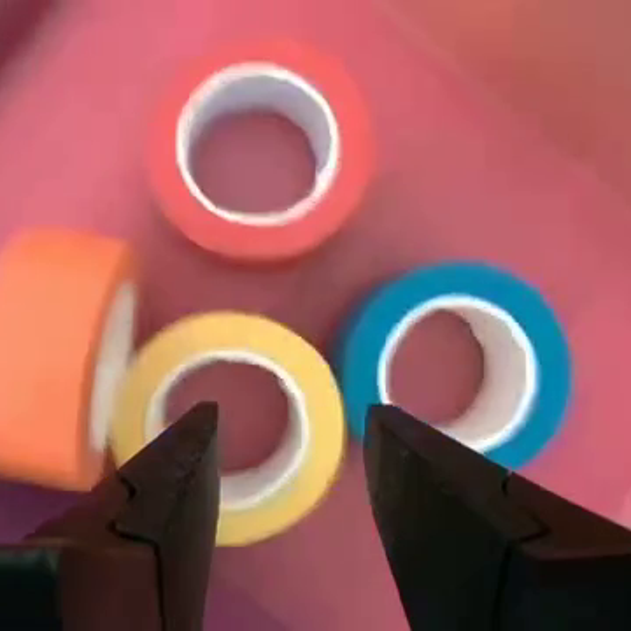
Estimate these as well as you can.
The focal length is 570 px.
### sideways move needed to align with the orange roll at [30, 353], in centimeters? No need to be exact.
left by 6 cm

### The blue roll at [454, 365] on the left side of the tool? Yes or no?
no

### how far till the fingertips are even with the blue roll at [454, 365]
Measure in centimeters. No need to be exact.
about 6 cm

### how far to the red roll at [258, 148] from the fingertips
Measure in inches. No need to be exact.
about 4 in

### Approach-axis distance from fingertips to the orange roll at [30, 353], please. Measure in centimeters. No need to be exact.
about 2 cm

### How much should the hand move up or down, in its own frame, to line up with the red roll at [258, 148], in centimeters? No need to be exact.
up by 5 cm

